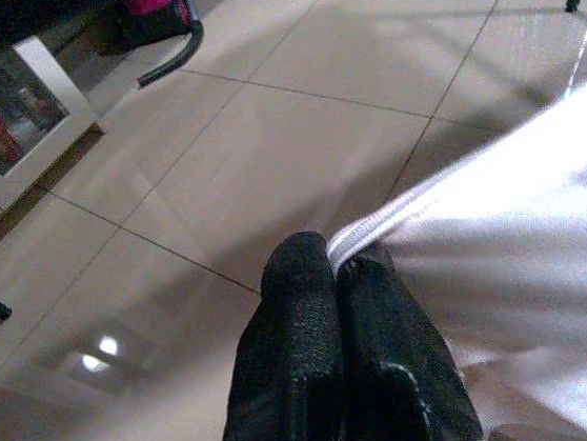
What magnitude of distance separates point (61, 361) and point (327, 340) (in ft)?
3.36

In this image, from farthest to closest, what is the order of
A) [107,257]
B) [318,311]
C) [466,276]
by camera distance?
[107,257] > [466,276] > [318,311]

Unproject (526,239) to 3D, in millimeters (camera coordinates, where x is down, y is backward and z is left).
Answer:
(4, -82, -45)

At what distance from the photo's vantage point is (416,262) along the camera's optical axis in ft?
0.27

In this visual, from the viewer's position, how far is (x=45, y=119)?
1.24 meters

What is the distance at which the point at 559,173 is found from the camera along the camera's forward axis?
0.264 ft

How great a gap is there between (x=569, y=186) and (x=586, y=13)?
4.500ft

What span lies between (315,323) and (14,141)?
138.6 cm

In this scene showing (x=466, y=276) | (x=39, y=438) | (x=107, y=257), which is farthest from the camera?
(x=107, y=257)

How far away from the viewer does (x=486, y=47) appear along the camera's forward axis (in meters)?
1.13

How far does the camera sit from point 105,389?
853 mm

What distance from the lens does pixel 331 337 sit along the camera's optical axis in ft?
0.20

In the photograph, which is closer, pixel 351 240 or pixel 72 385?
pixel 351 240

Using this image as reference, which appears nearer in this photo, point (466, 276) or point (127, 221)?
point (466, 276)

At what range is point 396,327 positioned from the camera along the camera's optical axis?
0.202 ft

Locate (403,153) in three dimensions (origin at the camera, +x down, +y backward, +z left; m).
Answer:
(-0.156, -0.991, -0.257)

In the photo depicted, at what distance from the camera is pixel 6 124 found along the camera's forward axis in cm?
116.1

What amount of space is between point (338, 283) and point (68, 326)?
3.400 ft

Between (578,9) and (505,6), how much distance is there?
0.18m

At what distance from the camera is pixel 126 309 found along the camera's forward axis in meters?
0.93

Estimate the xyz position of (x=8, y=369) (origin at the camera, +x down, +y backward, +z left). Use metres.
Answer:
(0.329, -0.923, 0.625)

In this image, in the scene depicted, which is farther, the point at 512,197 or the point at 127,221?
the point at 127,221

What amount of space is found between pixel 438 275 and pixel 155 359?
34.54 inches
